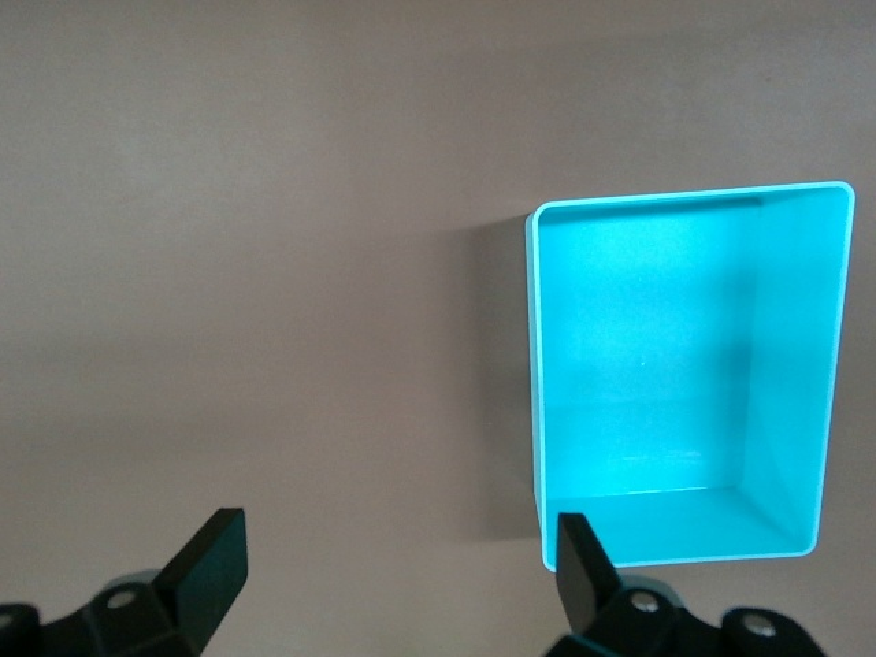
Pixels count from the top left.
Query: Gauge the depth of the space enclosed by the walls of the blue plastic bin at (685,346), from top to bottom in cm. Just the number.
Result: 9.8
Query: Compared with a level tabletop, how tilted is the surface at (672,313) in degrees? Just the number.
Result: 0
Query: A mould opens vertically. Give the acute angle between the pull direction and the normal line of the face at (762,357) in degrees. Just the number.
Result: 84
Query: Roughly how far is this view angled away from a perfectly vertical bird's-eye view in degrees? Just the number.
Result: 13
